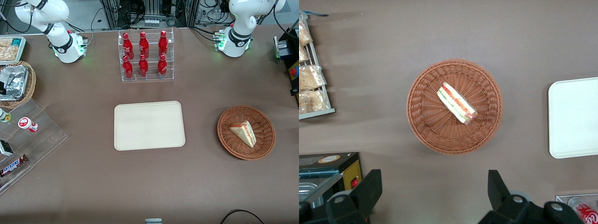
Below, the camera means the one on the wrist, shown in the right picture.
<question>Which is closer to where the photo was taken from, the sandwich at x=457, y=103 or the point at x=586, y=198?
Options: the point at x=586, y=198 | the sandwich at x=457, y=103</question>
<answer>the sandwich at x=457, y=103</answer>
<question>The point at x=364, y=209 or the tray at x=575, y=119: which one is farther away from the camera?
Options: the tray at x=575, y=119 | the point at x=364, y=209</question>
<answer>the tray at x=575, y=119</answer>
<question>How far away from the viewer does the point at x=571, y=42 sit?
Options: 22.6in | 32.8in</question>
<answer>22.6in</answer>
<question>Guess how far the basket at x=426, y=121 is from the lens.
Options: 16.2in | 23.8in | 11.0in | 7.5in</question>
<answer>23.8in</answer>
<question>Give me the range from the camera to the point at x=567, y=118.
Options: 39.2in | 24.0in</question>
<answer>24.0in</answer>
